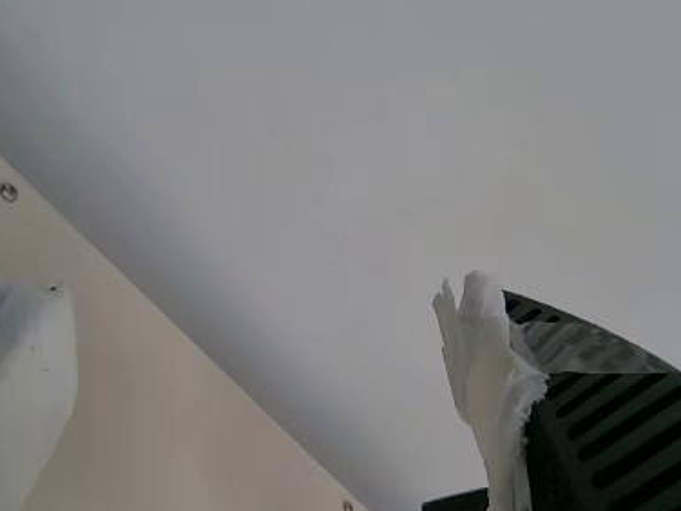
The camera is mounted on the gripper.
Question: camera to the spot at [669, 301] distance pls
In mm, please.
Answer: about 561 mm

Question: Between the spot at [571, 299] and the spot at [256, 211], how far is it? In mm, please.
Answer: about 261 mm

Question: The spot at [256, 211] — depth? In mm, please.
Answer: about 552 mm

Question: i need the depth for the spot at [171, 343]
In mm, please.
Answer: about 565 mm

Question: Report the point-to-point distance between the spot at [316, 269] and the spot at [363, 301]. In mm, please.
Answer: about 51 mm

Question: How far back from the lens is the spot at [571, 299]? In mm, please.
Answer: about 574 mm

